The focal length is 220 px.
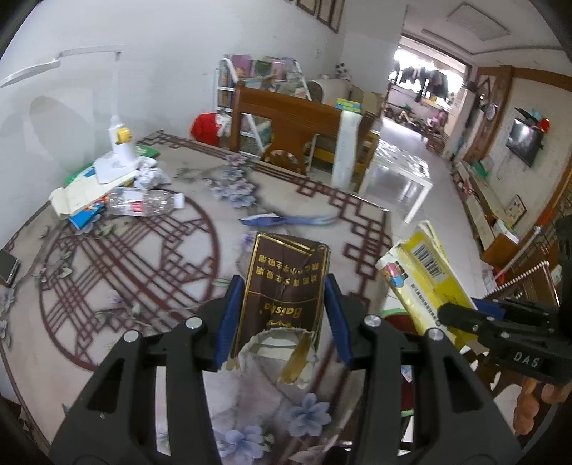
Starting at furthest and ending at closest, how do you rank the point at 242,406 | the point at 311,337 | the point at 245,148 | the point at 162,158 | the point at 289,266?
the point at 245,148
the point at 162,158
the point at 242,406
the point at 289,266
the point at 311,337

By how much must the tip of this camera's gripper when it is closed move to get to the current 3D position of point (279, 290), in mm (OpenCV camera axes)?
(-2, 2, -12)

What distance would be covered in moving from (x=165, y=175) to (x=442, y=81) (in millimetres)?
5682

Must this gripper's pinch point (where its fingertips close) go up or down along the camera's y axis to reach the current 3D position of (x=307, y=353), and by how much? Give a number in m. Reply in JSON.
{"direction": "down", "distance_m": 0.029}

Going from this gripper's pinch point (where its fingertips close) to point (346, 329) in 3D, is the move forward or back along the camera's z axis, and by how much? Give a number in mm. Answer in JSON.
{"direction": "back", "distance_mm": 56}

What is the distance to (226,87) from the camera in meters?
0.906

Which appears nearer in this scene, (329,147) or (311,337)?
(311,337)

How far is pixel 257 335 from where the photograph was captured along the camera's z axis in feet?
0.357

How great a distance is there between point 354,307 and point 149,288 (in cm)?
32.9

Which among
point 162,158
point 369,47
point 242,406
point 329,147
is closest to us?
point 242,406

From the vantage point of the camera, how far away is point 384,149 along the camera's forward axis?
5.716ft

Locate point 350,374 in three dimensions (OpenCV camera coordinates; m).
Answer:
(0.092, 0.208, 0.245)

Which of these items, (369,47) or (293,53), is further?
(369,47)

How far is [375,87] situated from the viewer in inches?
109.27

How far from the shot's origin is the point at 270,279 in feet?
0.391

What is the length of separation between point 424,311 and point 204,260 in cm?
32.6

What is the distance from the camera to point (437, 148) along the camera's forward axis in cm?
359.0

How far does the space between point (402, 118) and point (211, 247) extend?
19.383ft

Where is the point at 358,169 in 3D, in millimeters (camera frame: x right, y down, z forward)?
(656, -489, 1827)

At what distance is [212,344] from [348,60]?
147.40 inches

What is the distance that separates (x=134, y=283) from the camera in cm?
29.4

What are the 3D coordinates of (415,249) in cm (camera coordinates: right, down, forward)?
(10.5, 2.0, 15.3)

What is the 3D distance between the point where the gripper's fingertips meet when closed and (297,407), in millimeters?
211

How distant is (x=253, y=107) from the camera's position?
582 mm

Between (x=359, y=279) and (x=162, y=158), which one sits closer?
(x=359, y=279)

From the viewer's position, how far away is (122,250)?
33.3cm

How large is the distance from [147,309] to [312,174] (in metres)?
1.901
